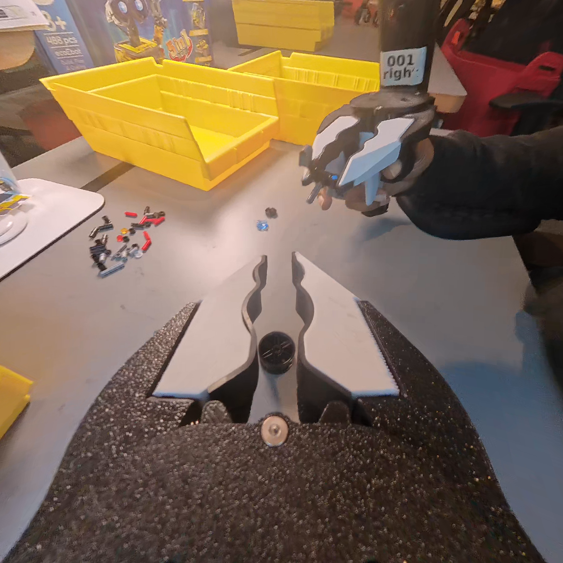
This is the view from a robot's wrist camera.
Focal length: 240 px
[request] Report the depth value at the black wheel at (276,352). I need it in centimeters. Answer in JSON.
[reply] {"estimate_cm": 19.3}
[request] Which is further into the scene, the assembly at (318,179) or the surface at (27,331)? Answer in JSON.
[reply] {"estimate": "surface at (27,331)"}
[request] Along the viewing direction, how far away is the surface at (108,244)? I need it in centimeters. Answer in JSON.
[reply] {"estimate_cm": 28.7}
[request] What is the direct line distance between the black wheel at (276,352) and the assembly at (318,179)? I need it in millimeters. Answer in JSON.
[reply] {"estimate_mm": 138}
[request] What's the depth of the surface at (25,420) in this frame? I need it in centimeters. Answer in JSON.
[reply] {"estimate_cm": 17.3}
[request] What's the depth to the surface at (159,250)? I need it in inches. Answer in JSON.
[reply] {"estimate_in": 11.2}
